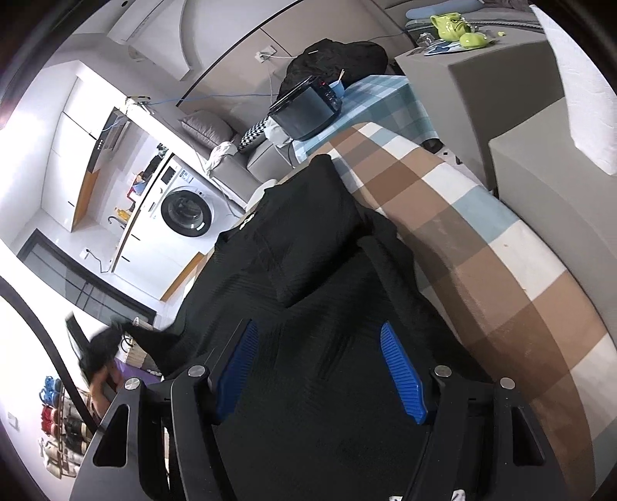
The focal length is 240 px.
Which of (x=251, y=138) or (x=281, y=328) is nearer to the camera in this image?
(x=281, y=328)

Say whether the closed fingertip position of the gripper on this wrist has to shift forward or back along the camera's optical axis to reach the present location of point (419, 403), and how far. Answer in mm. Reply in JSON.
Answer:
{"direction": "back", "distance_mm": 66}

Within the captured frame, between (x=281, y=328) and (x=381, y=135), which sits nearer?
(x=281, y=328)

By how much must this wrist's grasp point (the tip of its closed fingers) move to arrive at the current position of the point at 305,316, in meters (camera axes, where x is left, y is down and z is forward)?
(0.013, 0.019, 0.124)

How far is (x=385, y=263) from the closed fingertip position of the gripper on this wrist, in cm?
10.0

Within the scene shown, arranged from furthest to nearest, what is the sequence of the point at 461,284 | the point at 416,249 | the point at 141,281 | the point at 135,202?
the point at 141,281
the point at 135,202
the point at 416,249
the point at 461,284

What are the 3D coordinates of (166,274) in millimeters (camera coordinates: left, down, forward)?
(1850, 112, 2511)

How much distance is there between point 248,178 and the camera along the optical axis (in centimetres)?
167.6

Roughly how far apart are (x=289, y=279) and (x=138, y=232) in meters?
2.62

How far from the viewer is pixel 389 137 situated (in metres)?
0.38

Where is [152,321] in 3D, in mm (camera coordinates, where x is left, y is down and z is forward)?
(2244, 760, 2624)

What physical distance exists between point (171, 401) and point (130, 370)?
1.92m

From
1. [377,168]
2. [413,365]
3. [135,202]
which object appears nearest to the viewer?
[413,365]

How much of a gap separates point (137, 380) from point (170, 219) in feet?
7.78

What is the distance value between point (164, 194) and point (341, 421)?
2.33m

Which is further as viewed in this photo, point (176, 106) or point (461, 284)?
point (176, 106)

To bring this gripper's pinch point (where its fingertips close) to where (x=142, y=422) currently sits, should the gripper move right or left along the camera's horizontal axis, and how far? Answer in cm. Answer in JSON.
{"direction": "left", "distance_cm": 5.6}

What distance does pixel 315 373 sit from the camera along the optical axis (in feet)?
0.72

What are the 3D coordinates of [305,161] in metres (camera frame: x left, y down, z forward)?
(0.026, -0.266, 0.563)

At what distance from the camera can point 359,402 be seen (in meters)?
0.18

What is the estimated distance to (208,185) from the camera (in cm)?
185.5

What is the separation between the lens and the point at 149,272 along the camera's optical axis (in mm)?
2453

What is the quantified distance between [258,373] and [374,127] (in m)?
0.50

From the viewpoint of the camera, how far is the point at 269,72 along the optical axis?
69.78 inches

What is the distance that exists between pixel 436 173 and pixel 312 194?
196 mm

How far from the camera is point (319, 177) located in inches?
15.27

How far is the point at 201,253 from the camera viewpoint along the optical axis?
7.670 ft
